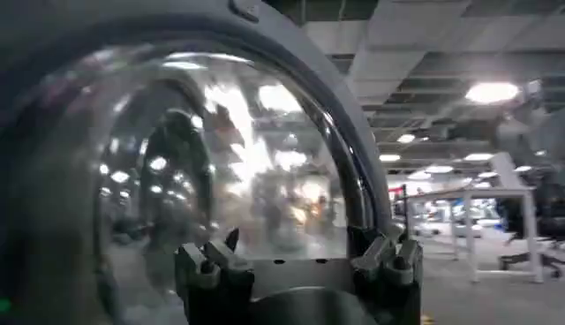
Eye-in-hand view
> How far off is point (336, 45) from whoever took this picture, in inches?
207.7in
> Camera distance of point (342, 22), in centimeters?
479.1cm
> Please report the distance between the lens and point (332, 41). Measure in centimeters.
520.8cm
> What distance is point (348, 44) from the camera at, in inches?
206.6in
